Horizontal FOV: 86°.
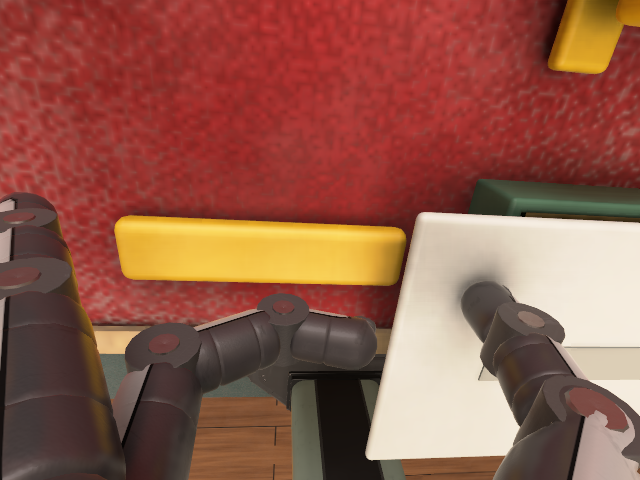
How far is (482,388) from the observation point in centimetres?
16.5

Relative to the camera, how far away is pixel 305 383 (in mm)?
874

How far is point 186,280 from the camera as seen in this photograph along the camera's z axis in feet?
0.52

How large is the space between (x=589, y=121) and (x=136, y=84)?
191 mm

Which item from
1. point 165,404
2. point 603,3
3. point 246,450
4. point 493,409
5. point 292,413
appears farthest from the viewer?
point 246,450

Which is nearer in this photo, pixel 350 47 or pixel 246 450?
pixel 350 47

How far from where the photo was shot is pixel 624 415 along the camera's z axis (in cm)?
7.7

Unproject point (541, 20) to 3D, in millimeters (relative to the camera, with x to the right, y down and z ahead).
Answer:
(86, -85, 135)

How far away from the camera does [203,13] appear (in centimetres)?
12.5

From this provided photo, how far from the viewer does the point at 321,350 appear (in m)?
0.10

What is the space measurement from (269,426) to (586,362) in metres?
1.43

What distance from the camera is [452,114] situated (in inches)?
5.80

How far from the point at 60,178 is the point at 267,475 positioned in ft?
5.68

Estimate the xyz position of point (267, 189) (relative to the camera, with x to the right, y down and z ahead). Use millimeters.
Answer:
(-23, -23, 155)

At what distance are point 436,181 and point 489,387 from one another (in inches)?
3.98

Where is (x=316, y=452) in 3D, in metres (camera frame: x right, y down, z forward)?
(-0.007, 0.439, 0.716)

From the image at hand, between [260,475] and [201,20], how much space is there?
5.851ft

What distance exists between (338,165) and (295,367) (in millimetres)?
821

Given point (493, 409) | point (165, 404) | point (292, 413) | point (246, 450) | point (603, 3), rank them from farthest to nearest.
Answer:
point (246, 450) → point (292, 413) → point (493, 409) → point (603, 3) → point (165, 404)

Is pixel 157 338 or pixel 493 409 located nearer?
pixel 157 338

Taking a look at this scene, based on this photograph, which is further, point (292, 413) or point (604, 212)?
point (292, 413)

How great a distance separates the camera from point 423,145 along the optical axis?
0.15 meters

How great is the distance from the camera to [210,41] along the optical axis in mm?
128
